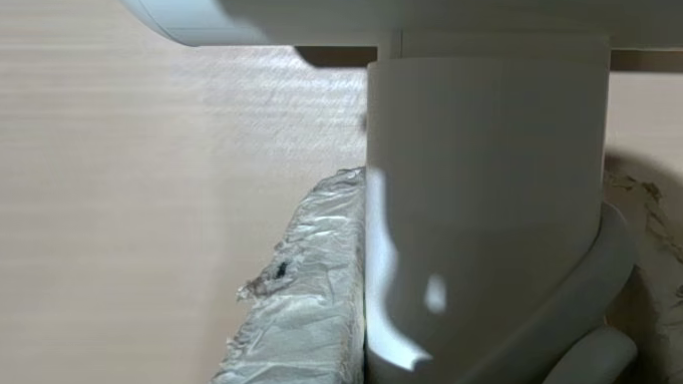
Input: distance from camera to point (99,171) (mm)? Roughly is fine. Digits only.
Output: 190
Input: Which is nearest the camera out of point (401,27) and point (16,293)?
Output: point (401,27)
Input: dist point (401,27) to point (60,345) (mm)? Roughly is fine. Digits only.
Output: 167
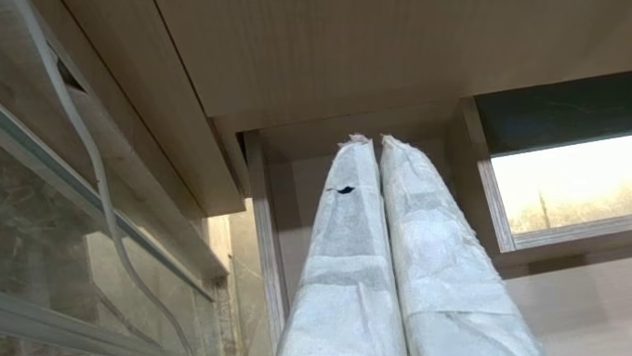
Input: distance from camera to point (597,200) (mm)? Roughly is fine. Digits only.
Output: 816
Input: Which is nearest the camera out of point (467,162) and point (47,256)?
Output: point (47,256)
Input: dist point (47,256) to point (554,336) (mm)? Roughly is fine. Digits only.
Output: 611
